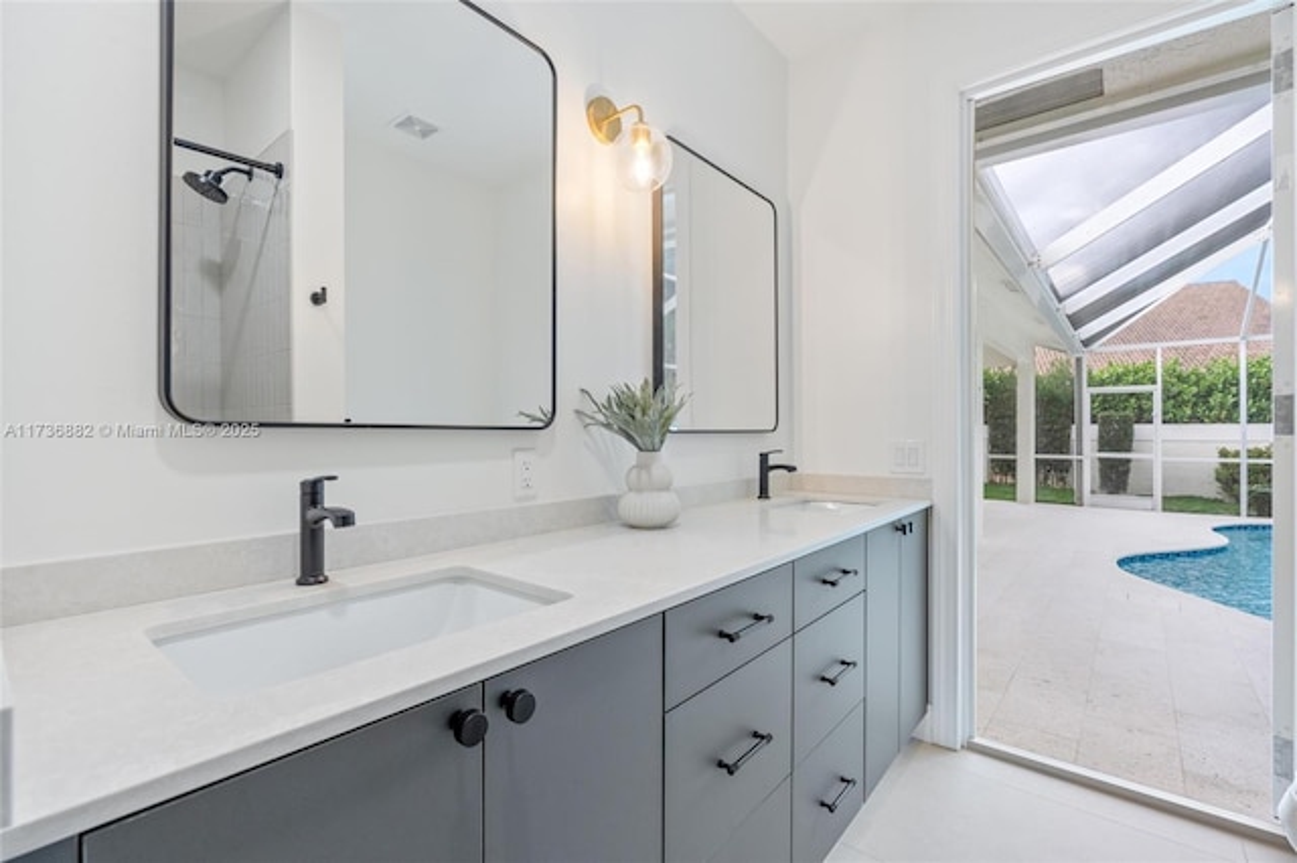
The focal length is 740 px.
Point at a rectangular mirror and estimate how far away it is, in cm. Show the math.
Position in the image: (716, 296)
Edges: (696, 152), (730, 430)
Apparent size = sqrt((730 - 696)^2 + (430 - 152)^2) = 280 px
Actual size: about 92.1 cm
Depth = focal length * actual size / apparent size = 740 * 92.1 / 280 = 243.4 cm
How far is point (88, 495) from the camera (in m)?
1.206
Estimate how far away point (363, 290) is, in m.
1.521
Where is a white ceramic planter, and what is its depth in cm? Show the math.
Position in the image: (649, 493)
Edges: (647, 527), (649, 452)
Apparent size = sqrt((649 - 647)^2 + (527 - 452)^2) = 75 px
Actual size: about 19.0 cm
Depth = focal length * actual size / apparent size = 740 * 19.0 / 75 = 187.5 cm
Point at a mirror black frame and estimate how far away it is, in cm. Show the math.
Position in the image: (661, 292)
Edges: (690, 146), (722, 432)
Apparent size = sqrt((722 - 690)^2 + (432 - 146)^2) = 288 px
Actual size: about 85.1 cm
Depth = focal length * actual size / apparent size = 740 * 85.1 / 288 = 218.7 cm
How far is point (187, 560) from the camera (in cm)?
128.4
